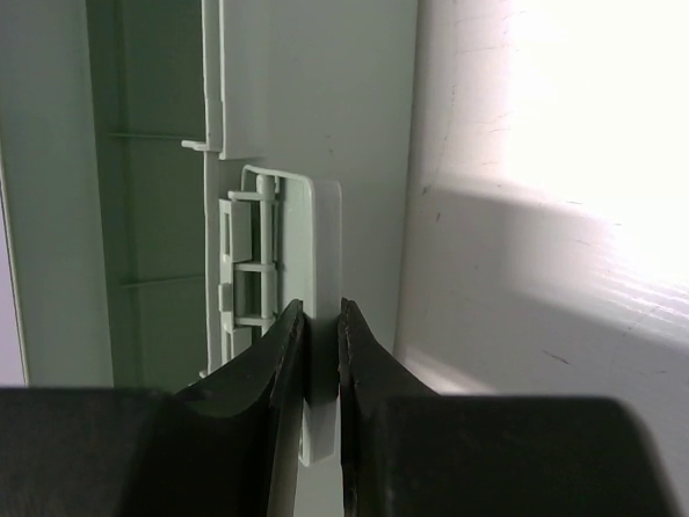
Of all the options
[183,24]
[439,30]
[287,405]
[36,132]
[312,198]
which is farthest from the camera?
[183,24]

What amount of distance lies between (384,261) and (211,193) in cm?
9.9

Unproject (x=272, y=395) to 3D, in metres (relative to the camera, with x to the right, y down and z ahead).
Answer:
(-0.012, 0.023, 0.076)

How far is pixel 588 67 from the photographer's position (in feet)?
0.51

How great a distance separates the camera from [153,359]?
307 mm

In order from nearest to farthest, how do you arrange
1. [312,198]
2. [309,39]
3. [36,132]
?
[312,198] < [309,39] < [36,132]

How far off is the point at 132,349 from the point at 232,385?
0.825 ft

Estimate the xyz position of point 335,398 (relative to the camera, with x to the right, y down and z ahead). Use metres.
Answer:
(-0.003, 0.042, 0.136)

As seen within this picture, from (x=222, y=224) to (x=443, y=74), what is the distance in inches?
4.80

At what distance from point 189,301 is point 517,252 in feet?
0.73

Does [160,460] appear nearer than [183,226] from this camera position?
Yes

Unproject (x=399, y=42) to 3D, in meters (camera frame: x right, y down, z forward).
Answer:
(0.025, -0.097, 0.202)

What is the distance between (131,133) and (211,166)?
139mm

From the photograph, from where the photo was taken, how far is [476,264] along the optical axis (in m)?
0.20

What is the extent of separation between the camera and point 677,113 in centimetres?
13.6

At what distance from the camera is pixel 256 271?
6.15 inches

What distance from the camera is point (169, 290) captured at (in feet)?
0.99

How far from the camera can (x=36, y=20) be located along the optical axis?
0.738ft

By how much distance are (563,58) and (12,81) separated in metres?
0.25

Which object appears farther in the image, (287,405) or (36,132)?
(36,132)

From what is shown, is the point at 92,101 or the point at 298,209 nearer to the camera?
the point at 298,209

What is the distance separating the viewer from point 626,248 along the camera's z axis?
15.2 centimetres

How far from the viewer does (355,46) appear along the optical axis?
7.34 inches
